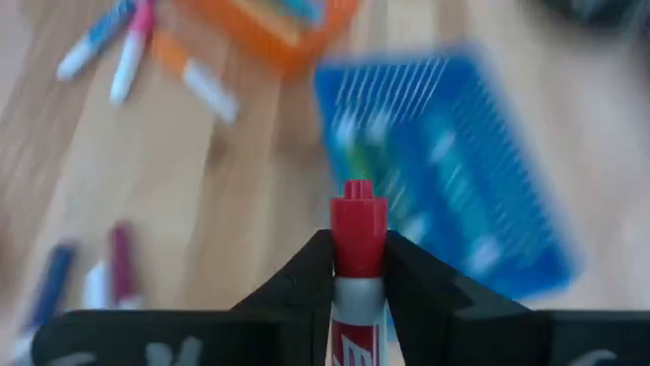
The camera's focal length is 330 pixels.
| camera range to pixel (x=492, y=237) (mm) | 216 |
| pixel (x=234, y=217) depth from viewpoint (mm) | 215 |
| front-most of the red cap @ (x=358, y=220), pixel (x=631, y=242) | red cap @ (x=358, y=220) |
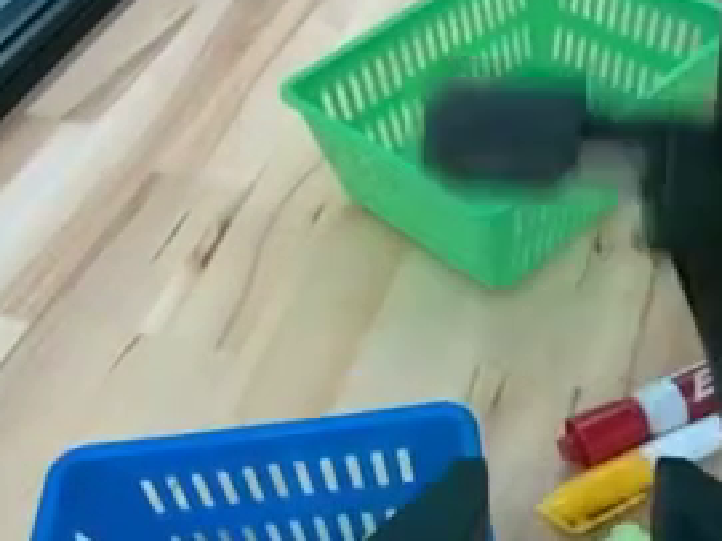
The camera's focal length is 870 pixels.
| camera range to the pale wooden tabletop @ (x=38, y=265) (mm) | 383 |
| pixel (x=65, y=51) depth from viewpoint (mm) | 495 |
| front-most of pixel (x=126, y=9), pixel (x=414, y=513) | pixel (x=414, y=513) |
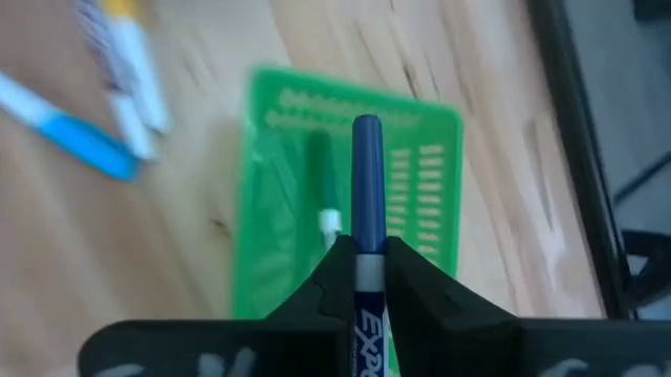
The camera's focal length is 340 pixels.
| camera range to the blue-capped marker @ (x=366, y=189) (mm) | 104 |
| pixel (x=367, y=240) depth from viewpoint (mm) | 99 |
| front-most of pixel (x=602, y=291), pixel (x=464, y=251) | pixel (x=464, y=251) |
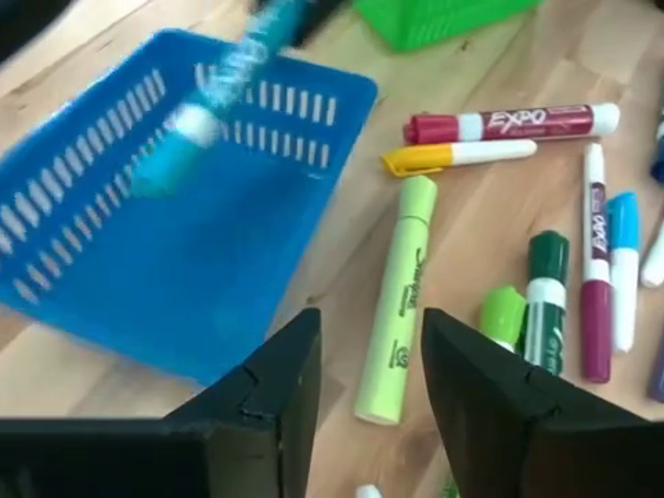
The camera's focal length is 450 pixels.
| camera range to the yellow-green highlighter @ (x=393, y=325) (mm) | 186 |
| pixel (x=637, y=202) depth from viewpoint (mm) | 241 |
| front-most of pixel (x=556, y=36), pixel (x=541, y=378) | pixel (x=541, y=378) |
